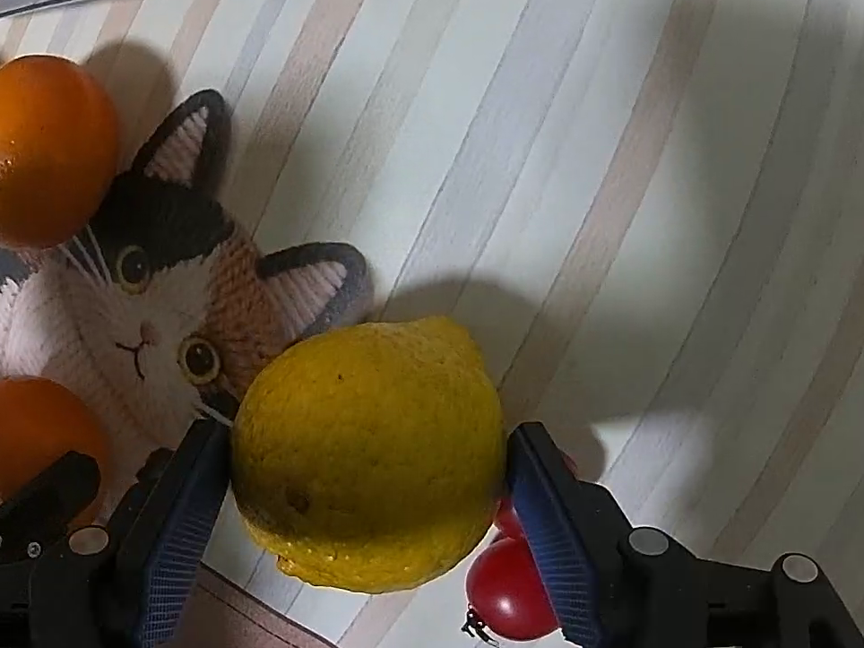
### If the smaller orange located at (22, 422) is ranked as more distant from the camera than the yellow lemon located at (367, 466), is that ranking correct or wrong?
correct

### Suppose the frame gets spun around a half turn. Would the yellow lemon then be to the left or right of the smaller orange located at (22, 422)?
left

### Drawing a vertical line through the yellow lemon, how many of the smaller orange located at (22, 422) and the yellow lemon lie strictly to its left in the picture: one or none?
one

